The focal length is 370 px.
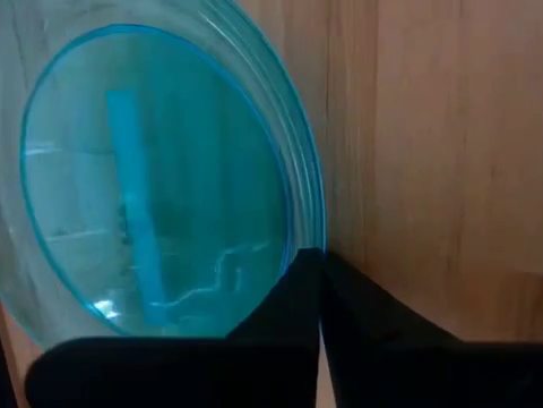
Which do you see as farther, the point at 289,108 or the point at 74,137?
the point at 74,137

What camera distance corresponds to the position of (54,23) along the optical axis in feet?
0.402

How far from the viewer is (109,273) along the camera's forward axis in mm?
139

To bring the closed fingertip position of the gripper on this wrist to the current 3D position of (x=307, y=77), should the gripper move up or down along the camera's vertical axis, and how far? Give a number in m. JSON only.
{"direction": "up", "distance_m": 0.049}

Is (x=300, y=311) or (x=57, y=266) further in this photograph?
(x=57, y=266)

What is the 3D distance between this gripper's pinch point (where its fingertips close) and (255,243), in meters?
0.023

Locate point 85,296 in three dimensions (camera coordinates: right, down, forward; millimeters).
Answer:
(-74, 37, 149)

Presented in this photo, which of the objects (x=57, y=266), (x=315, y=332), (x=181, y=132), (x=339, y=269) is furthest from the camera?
(x=57, y=266)

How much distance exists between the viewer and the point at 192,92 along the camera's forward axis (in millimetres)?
106

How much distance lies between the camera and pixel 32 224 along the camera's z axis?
0.523 ft

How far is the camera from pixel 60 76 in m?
0.128

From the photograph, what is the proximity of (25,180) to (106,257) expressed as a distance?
0.051m

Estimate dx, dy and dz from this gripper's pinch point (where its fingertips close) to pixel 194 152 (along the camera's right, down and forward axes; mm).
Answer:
(-39, -35, 2)

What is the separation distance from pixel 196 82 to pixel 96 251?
0.253ft

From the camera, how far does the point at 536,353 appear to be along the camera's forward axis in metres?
0.034

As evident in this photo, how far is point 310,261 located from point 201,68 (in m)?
0.060

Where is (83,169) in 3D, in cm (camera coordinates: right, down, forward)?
(-6.7, -1.2, 13.4)

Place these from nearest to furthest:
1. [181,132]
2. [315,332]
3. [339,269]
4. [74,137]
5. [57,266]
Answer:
[315,332], [339,269], [181,132], [74,137], [57,266]

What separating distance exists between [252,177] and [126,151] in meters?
0.047

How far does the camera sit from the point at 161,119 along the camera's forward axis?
11.3 centimetres

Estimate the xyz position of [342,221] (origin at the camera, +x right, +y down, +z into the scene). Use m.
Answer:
(0.018, 0.004, 0.092)

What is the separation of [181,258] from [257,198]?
35 millimetres

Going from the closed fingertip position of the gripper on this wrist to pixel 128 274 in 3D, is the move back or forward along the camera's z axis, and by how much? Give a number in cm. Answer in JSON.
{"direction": "forward", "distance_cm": 2.5}

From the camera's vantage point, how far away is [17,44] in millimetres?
133

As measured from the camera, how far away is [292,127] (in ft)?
0.305

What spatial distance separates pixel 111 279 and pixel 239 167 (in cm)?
7.1

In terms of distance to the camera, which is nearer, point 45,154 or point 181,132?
point 181,132
